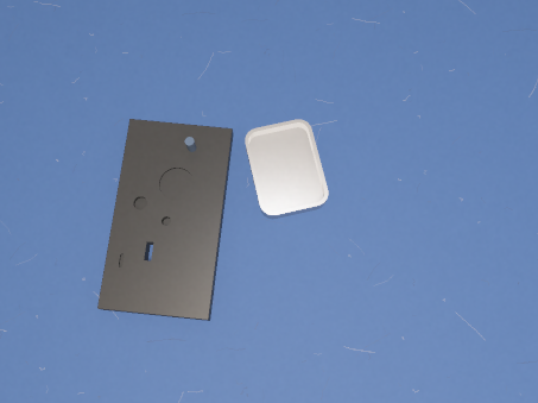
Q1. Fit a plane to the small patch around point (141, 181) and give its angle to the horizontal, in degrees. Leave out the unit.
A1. 0

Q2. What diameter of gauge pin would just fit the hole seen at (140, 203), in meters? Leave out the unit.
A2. 0.015

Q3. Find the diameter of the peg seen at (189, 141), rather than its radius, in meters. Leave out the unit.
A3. 0.010

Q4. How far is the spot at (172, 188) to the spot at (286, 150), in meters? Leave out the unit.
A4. 0.134

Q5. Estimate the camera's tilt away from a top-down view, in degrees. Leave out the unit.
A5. 16

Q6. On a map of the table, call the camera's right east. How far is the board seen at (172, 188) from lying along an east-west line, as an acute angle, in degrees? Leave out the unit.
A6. 84

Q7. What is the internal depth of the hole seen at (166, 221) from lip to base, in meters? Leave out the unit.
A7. 0.008

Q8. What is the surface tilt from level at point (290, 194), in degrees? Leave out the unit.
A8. 0

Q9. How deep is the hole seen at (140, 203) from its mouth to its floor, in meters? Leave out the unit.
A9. 0.006

